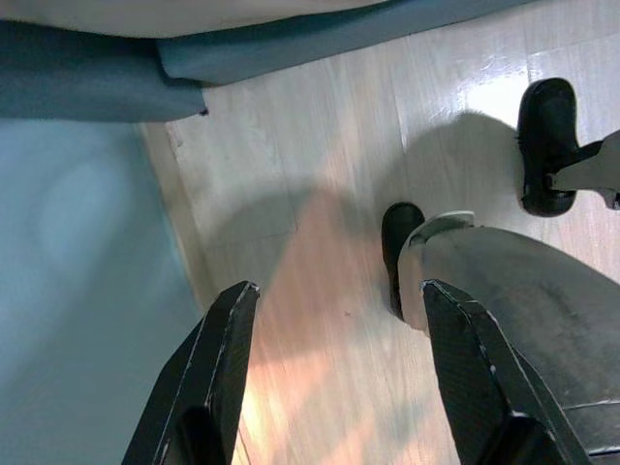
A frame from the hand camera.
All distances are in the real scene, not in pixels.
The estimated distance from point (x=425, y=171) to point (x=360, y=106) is 14.1 centimeters.
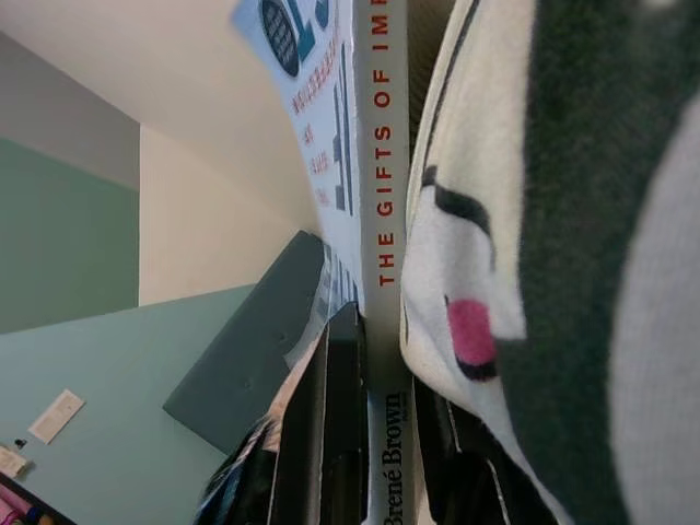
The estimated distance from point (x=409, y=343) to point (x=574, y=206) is 3.7 centimeters.
